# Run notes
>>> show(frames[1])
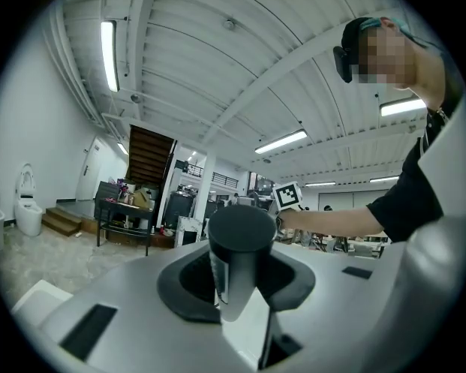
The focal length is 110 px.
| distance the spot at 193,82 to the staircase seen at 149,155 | 262 cm |
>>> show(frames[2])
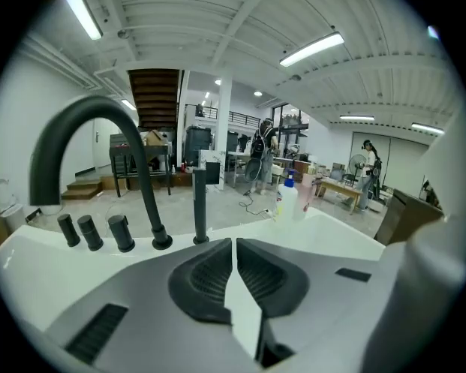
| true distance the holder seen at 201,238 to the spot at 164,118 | 412 cm |
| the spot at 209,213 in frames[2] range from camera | 144 cm |
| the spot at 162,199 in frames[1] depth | 241 cm |
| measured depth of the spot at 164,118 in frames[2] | 296 cm |
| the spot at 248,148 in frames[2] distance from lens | 265 cm |
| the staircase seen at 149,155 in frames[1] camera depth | 290 cm |
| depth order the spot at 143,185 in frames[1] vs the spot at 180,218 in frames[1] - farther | The spot at 143,185 in frames[1] |
